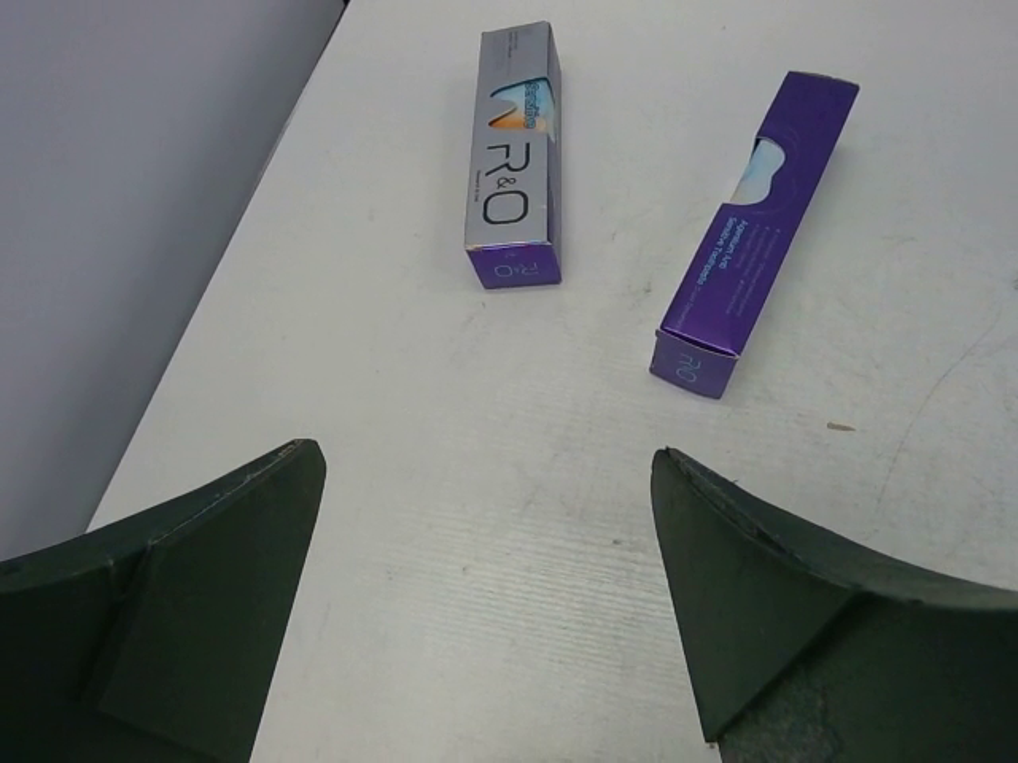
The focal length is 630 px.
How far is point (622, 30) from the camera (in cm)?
45.9
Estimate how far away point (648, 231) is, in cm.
37.6
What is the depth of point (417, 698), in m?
0.284
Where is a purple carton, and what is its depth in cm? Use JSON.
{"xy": [719, 301], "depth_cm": 29.2}
